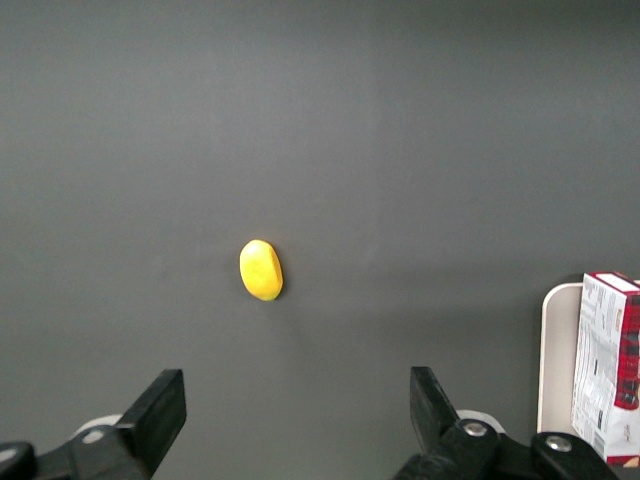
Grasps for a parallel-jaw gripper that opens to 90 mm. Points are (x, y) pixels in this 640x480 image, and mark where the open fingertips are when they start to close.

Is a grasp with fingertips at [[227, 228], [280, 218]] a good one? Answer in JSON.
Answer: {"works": false, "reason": "misses"}

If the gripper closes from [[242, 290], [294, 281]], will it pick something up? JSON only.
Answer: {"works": true}

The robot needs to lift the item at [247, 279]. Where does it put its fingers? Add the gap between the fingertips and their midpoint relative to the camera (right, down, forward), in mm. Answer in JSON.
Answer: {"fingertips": [[237, 275], [289, 259]], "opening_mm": 79, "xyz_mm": [-84, 31, 545]}

